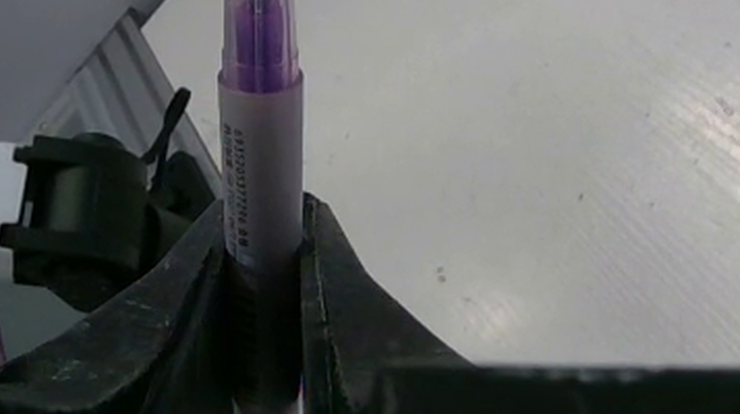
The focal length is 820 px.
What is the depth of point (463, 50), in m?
0.48
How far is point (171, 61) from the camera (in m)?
0.68
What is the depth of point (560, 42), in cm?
44.4
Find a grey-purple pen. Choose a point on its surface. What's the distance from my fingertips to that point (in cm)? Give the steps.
Where the fingertips would meet: pixel (268, 221), depth ≈ 14.9 cm
Grey-purple pen: pixel (262, 83), depth ≈ 10.0 cm
Ahead = object depth − fingertip depth = 10.0 − 14.9 = -4.9 cm
Right of the fingertips ≈ 0.1 cm
Down from the fingertips ≈ -2.3 cm
Total distance = √(ahead² + right² + down²) = √((-4.9)² + 0.1² + (-2.3)²) = 5.4 cm
